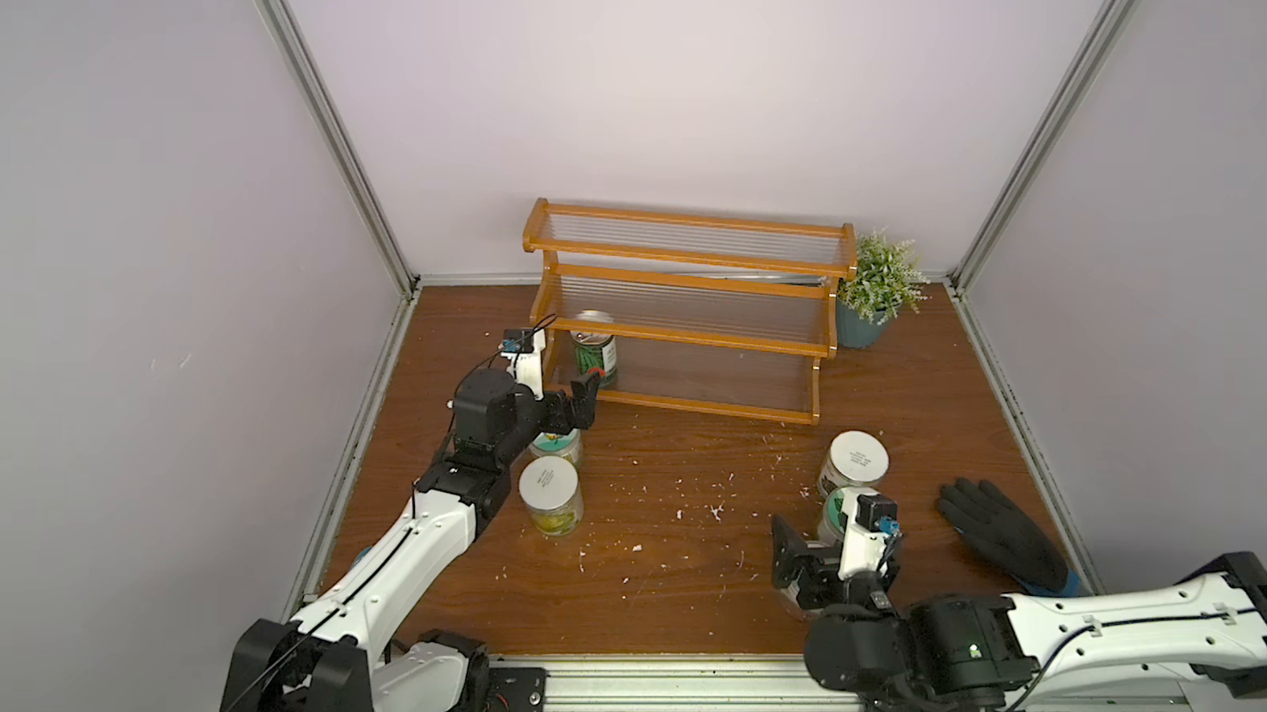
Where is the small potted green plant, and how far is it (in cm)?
(888, 283), 98.1 cm
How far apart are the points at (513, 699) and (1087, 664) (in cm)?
63.0
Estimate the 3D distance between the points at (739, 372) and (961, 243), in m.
0.539
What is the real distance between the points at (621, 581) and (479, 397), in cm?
39.6
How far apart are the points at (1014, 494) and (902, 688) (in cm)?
56.6
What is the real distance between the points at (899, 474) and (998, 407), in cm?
27.5
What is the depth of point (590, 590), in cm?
84.4
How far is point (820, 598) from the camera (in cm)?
61.9
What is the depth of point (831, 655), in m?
0.505
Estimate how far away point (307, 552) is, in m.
0.932
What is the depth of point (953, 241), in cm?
119.1
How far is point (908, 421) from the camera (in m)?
1.017
